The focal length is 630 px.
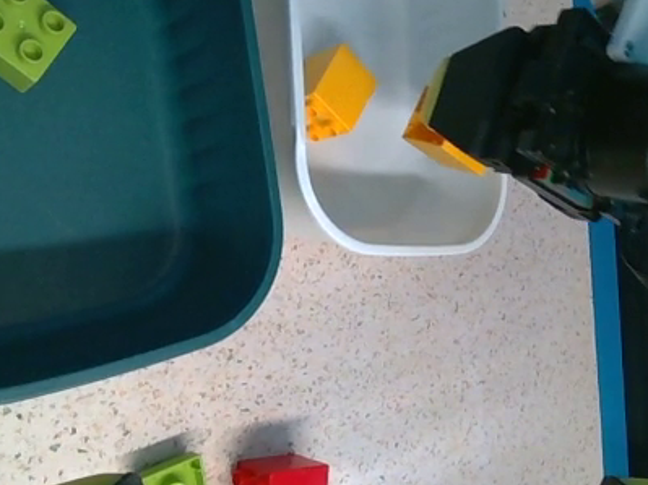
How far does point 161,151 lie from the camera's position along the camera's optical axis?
314 millimetres

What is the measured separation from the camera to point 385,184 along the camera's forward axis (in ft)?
1.351

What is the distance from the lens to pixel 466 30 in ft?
1.345

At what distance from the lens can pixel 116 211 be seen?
0.980 feet

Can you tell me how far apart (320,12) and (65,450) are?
0.275m

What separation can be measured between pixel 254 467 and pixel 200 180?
149 millimetres

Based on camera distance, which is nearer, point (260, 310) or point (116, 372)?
point (116, 372)

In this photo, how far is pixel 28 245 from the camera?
0.899 feet

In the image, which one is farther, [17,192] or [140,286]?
[140,286]

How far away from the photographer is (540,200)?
1.742ft

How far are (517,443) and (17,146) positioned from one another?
41.4cm

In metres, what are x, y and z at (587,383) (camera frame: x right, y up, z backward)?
(0.246, -0.132, -0.570)

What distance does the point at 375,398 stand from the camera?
1.315 ft

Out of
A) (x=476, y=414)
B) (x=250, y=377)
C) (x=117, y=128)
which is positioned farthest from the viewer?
(x=476, y=414)

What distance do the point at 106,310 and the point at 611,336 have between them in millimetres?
508

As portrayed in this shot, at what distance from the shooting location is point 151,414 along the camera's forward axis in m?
0.307

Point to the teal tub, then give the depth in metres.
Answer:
(86, 310), 0.286 metres

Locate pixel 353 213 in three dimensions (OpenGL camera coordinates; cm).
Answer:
(1.9, 1.8, -39.4)
